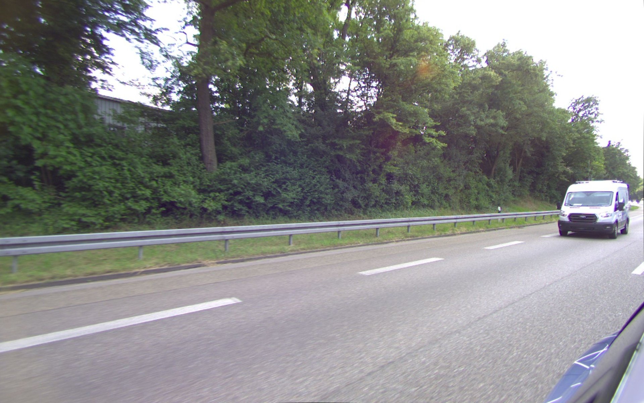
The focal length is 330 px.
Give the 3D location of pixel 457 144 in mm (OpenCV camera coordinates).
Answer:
(10808, -3916, 25764)

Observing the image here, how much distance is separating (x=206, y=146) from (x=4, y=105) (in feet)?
17.8

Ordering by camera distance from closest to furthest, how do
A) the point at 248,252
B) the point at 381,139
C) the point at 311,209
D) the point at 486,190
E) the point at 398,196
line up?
the point at 248,252 < the point at 311,209 < the point at 381,139 < the point at 398,196 < the point at 486,190

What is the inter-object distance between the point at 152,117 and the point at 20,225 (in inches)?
295

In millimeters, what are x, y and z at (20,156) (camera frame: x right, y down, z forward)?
(-8694, -1155, 9759)

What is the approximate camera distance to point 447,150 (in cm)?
2371

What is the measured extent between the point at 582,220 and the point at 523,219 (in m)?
9.08

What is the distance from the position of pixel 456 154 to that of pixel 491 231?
869 cm

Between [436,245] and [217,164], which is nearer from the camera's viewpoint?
[436,245]

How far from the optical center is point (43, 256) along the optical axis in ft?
22.9

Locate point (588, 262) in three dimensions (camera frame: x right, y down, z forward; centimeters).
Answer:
(670, 154, 825)

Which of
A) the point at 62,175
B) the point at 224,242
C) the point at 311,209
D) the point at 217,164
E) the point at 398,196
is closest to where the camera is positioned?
the point at 224,242

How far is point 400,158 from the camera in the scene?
19902 mm

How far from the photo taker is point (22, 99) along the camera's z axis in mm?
8148

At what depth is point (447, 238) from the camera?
13.4m

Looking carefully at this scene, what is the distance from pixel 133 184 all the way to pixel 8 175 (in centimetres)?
288

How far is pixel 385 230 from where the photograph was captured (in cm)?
1391

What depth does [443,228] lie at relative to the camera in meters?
15.3

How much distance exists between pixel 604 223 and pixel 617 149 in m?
66.4

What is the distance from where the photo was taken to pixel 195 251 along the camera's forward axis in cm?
847

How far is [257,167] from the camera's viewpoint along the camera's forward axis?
13.3m

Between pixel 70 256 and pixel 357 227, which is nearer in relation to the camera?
pixel 70 256

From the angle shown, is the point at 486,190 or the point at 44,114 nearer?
the point at 44,114
